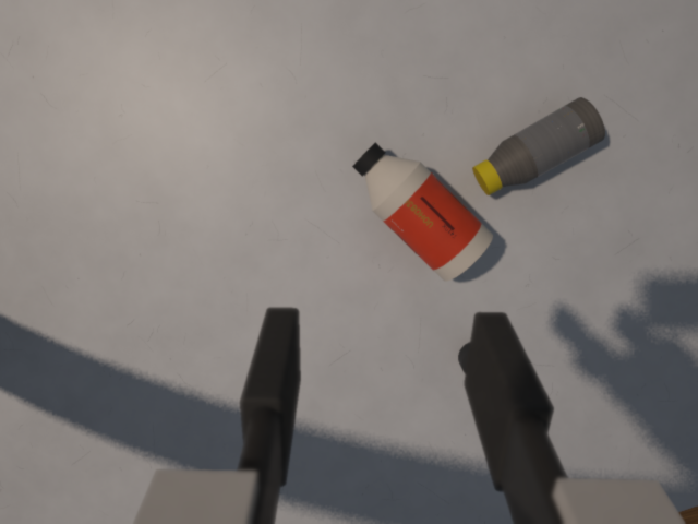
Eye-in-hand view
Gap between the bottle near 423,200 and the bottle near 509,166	23 millimeters
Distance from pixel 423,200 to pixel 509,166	84 millimeters
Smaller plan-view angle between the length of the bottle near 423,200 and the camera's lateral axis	44°
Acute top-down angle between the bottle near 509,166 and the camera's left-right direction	30°
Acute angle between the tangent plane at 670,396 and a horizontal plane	0°
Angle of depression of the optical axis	80°
